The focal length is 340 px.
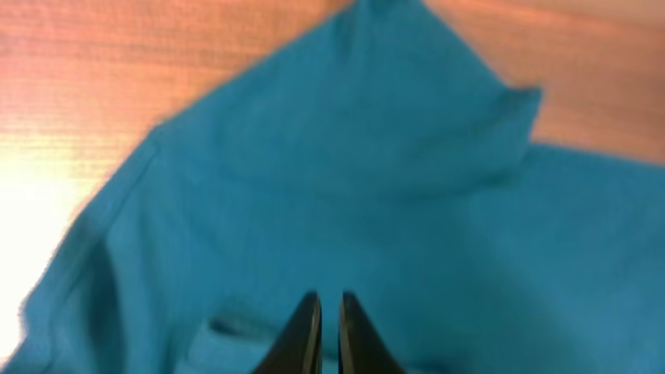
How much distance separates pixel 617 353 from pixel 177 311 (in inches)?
11.25

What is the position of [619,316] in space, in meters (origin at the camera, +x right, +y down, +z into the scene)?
(0.204, 0.091, 0.237)

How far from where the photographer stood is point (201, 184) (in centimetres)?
19.1

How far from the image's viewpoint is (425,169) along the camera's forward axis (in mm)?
225

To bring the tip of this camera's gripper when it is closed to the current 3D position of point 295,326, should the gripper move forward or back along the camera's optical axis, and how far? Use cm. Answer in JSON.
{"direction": "back", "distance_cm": 2.3}

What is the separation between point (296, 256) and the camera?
0.195m

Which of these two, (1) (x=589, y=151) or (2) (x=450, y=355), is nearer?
(2) (x=450, y=355)

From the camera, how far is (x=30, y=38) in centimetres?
19.5

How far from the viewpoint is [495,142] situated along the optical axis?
227 mm

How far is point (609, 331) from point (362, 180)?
204 millimetres

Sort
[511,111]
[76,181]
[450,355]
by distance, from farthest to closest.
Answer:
[511,111] > [450,355] > [76,181]

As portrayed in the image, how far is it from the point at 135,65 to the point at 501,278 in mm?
270

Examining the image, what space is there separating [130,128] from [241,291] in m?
0.114

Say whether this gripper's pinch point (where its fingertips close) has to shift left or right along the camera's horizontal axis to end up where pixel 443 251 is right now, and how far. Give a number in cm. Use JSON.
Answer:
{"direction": "right", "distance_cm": 7.2}

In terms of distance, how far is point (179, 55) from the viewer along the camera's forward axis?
21.3 cm

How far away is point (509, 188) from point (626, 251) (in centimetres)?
10.8

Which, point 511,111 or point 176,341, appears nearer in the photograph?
point 176,341

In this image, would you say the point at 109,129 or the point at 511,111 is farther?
the point at 511,111

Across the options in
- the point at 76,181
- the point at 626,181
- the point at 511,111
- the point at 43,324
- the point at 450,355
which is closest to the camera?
the point at 43,324

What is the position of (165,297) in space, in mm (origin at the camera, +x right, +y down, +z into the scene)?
(-87, 57, 174)

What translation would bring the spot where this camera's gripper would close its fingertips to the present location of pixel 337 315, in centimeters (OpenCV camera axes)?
(0.3, 3.9, 9.7)

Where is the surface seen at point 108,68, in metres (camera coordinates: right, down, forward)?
(-0.135, -0.072, 0.201)

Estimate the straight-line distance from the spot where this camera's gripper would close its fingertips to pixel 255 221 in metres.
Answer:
0.109

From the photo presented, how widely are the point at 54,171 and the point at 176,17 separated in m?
0.120

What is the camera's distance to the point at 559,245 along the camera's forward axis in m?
0.240

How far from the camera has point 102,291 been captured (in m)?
0.166

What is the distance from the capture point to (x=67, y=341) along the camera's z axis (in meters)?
0.156
